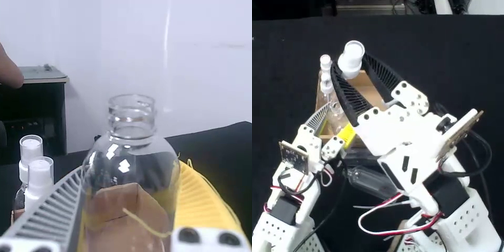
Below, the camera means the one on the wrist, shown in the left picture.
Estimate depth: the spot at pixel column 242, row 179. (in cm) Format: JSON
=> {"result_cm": 44.5}
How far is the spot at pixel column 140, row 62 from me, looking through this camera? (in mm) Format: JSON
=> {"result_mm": 1283}
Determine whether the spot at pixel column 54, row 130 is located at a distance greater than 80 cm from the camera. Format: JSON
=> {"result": true}
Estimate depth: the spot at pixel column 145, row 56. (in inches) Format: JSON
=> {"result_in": 48.8}
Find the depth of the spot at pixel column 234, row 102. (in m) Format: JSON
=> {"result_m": 0.866}
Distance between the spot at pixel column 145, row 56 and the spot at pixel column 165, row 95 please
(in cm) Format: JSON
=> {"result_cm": 24.4}
